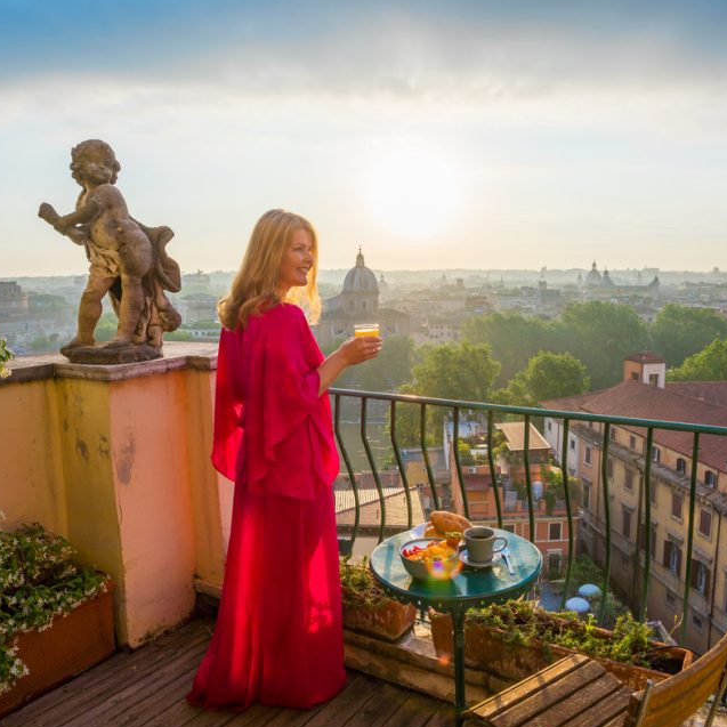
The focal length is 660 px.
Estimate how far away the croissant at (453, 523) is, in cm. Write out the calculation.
Edge pixels: (428, 523), (471, 523)
True size ≈ 16.3 cm
Size in pixels = 471 - 428 = 43 px
Distance from the camera = focal length × true size / size in pixels = 660 × 16.3 / 43 = 250.2 cm
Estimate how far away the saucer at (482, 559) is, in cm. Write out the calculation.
Edge pixels: (459, 556), (504, 558)
True size ≈ 15.3 cm
Size in pixels = √((504 - 459)² + (558 - 556)²) = 45 px
Distance from the camera = focal length × true size / size in pixels = 660 × 15.3 / 45 = 224.4 cm
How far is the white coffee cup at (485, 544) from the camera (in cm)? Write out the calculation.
Edge pixels: (463, 545), (506, 545)
True size ≈ 14.6 cm
Size in pixels = 506 - 463 = 43 px
Distance from the camera = focal length × true size / size in pixels = 660 × 14.6 / 43 = 224.1 cm
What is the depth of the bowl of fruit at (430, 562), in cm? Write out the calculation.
Edge pixels: (400, 559), (460, 559)
True size ≈ 20.1 cm
Size in pixels = 460 - 400 = 60 px
Distance from the camera = focal length × true size / size in pixels = 660 × 20.1 / 60 = 221.1 cm
